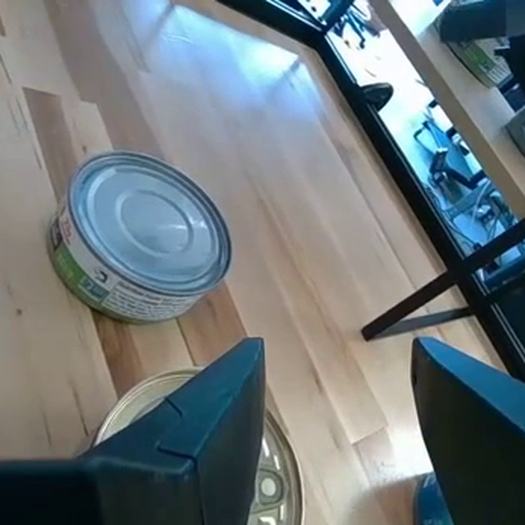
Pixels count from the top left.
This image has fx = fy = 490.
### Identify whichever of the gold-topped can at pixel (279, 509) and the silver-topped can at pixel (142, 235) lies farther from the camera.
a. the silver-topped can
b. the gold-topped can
a

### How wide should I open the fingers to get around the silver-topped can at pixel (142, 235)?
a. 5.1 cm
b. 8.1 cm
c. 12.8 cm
b

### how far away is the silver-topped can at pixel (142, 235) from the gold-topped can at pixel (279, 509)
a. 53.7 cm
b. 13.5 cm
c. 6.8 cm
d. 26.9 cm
b

